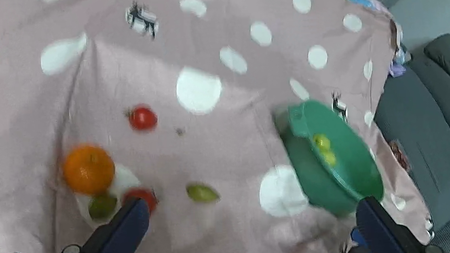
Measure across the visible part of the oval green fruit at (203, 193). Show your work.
Physical span ~ 3.1 cm
Endpoints: (187, 193), (218, 193)
Span in the image = 218 - 187 = 31 px
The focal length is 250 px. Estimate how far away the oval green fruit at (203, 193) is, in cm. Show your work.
Distance from the camera = focal length * physical span / span in the image = 250 * 3.1 / 31 = 25.0 cm
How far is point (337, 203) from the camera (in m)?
0.31
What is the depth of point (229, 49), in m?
0.50
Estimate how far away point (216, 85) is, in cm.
34.5
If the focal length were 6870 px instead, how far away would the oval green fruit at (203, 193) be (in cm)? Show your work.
Distance from the camera = focal length * physical span / span in the image = 6870 * 3.1 / 31 = 687.0 cm
